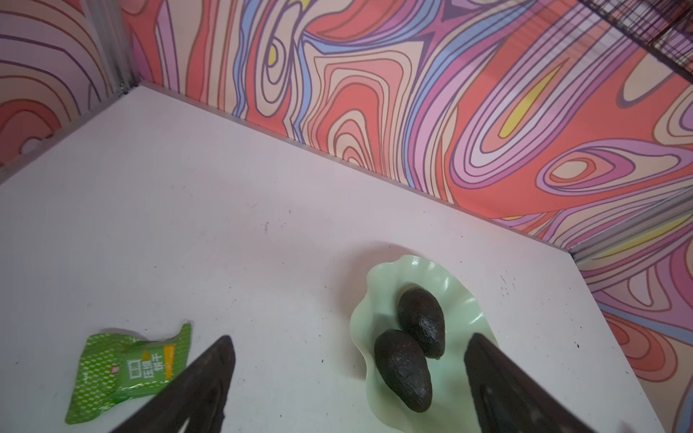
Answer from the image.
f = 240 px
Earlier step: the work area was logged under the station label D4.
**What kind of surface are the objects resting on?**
A plain, pale tabletop.

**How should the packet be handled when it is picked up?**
Grip it gently, without crushing it.

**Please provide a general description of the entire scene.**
A pale tabletop holds a green packet on the left and a light green, wavy-edged dish containing two dark, oval objects on the right. Behind the table are panels with a colourful swirling pattern in red, pink, orange and purple. Dark gripper fingers are visible at the bottom edge of the view.

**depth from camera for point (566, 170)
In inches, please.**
22 in

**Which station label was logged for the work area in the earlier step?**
The work area was logged under the station label D4.

